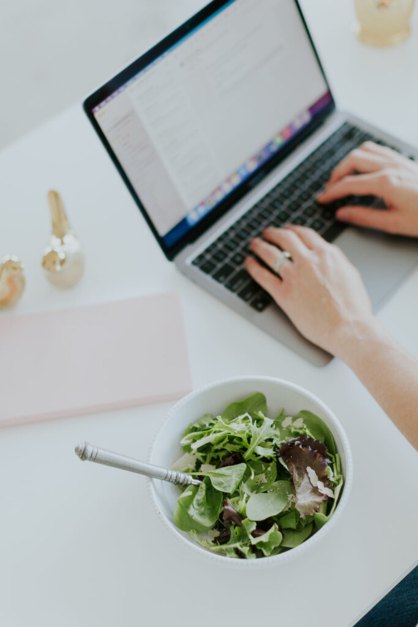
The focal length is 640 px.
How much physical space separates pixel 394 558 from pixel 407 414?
0.14 metres

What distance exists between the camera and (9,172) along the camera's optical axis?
103cm

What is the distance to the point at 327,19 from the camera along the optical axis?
1.21 m

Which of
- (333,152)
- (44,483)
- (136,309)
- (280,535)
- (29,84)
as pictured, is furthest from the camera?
(29,84)

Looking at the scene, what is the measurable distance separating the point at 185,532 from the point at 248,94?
60cm

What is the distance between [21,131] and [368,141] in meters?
1.50

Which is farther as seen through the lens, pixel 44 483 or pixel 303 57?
pixel 303 57

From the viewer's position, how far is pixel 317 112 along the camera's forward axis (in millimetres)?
1006

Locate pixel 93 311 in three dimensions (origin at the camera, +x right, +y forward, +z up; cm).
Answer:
(-15, 84, 0)

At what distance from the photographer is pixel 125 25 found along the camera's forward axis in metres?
2.32

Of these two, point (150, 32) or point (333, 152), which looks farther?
point (150, 32)

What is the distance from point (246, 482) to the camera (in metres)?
0.61

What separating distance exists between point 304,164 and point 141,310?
0.36 metres

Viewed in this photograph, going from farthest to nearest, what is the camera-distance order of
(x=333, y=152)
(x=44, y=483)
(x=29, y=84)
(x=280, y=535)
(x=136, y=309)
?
(x=29, y=84) > (x=333, y=152) > (x=136, y=309) > (x=44, y=483) > (x=280, y=535)

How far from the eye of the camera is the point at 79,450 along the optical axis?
551mm

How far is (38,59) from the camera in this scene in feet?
7.44

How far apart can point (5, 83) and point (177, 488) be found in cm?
197

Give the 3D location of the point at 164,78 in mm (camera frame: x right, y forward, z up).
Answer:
(-55, 802, 294)

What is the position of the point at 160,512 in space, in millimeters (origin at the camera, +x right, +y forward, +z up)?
(-45, 587, -182)

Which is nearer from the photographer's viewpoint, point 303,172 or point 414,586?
point 414,586

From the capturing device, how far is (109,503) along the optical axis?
68 centimetres

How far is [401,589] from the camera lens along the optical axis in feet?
2.46

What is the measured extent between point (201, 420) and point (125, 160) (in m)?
0.34
